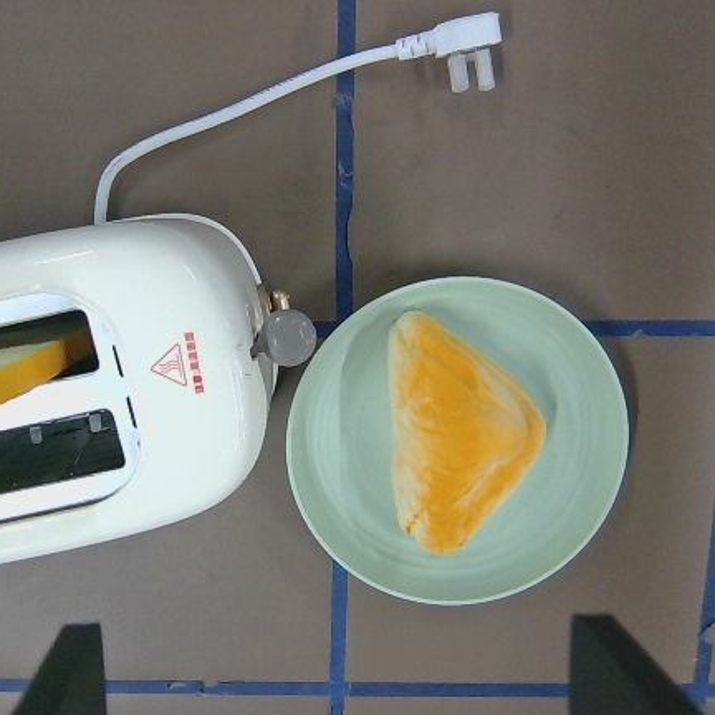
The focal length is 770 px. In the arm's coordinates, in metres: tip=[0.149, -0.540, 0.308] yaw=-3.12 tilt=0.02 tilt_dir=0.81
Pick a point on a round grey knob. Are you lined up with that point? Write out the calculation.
Round grey knob: at (285, 338)
Where the gripper would land: (305, 402)
Gap right in the picture: about -0.010 m
Gap up in the picture: about 0.048 m
Picture right, in the arm's axes = (cos(yaw), sin(yaw)) = (cos(-3.12), sin(-3.12)) = (-1.000, -0.022)
Picture up, in the arm's axes = (-sin(yaw), cos(yaw)) = (0.022, -1.000)
Move = gap right * picture right + gap up * picture up = -0.010 * (-1.000, -0.022) + 0.048 * (0.022, -1.000) = (0.011, -0.048) m
New position = tip + move = (0.149, -0.540) + (0.011, -0.048) = (0.160, -0.588) m
Distance to move = sqrt(0.011^2 + (-0.048)^2) = 0.049 m
Lined up (within 0.02 m)? 0.049 >= 0.02, so no
